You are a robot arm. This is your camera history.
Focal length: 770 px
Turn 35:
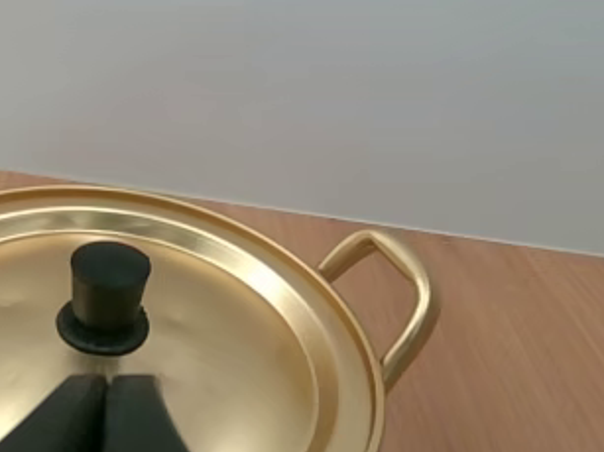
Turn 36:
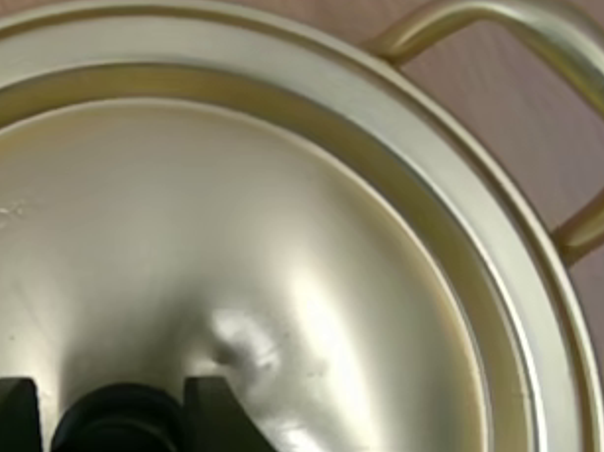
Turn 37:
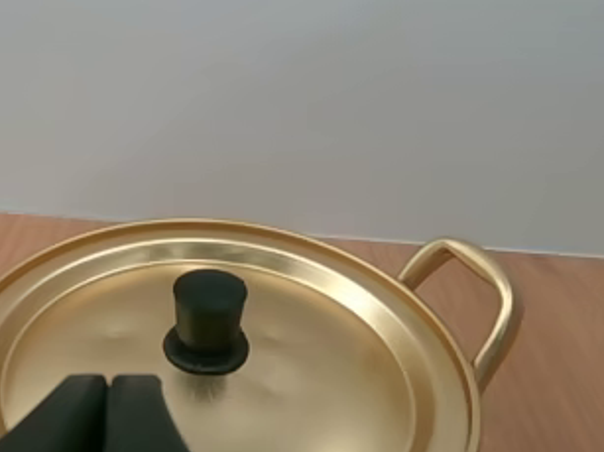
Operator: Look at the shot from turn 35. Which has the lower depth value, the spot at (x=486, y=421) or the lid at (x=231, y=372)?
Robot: lid at (x=231, y=372)
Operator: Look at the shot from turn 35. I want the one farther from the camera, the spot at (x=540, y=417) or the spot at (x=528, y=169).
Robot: spot at (x=528, y=169)
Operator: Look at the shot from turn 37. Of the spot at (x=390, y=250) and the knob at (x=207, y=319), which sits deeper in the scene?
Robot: spot at (x=390, y=250)
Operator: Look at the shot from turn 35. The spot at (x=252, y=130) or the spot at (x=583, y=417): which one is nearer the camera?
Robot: spot at (x=583, y=417)
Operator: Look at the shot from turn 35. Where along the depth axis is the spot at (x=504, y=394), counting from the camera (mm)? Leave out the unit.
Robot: 361
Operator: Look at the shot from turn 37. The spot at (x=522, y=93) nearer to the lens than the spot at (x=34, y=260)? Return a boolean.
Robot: False
